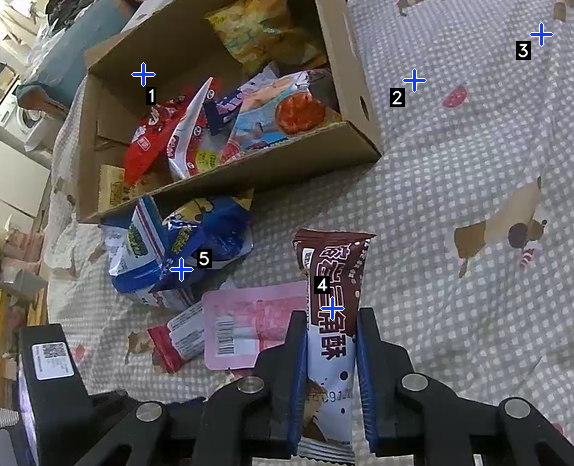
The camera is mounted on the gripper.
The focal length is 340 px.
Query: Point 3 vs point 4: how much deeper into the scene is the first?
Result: Around 8 centimeters.
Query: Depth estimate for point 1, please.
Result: Around 34 centimeters.
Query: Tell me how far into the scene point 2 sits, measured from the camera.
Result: Around 25 centimeters.
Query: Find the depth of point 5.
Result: Around 22 centimeters.
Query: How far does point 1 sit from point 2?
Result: Around 30 centimeters.
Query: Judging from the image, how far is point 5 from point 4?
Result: Around 15 centimeters.
